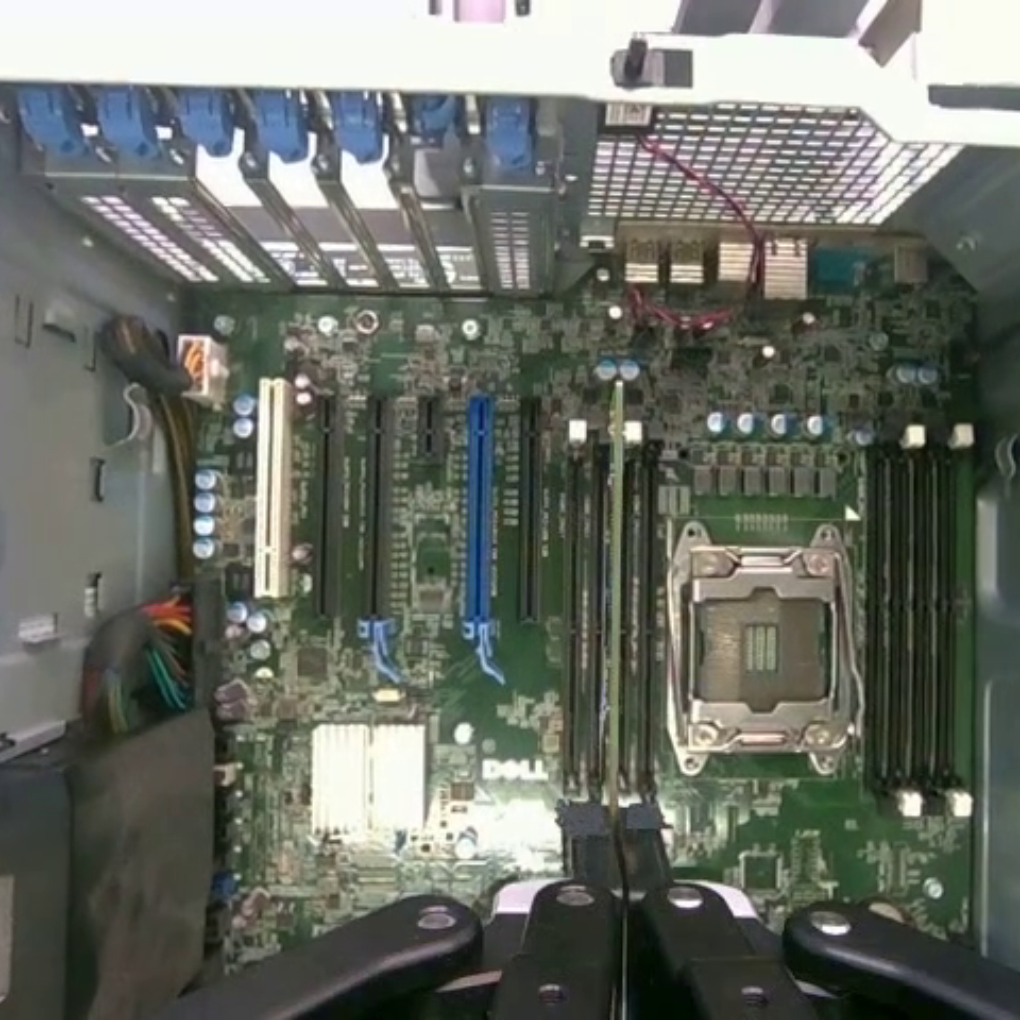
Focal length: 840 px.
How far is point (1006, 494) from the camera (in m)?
0.333
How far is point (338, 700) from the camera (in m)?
0.338
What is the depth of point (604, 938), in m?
0.091
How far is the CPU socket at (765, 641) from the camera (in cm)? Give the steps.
Actual size ≈ 8.2 cm
Opposite edges: (765, 549), (765, 751)
Size in the image = 751 - 549 = 202 px
Distance from the camera = focal length × actual size / size in the image = 840 × 8.2 / 202 = 34.1 cm
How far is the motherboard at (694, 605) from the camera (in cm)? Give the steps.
Actual size ≈ 30.3 cm
Opposite edges: (227, 625), (970, 594)
Size in the image = √((970 - 227)² + (625 - 594)²) = 744 px
Distance from the camera = focal length × actual size / size in the image = 840 × 30.3 / 744 = 34.2 cm
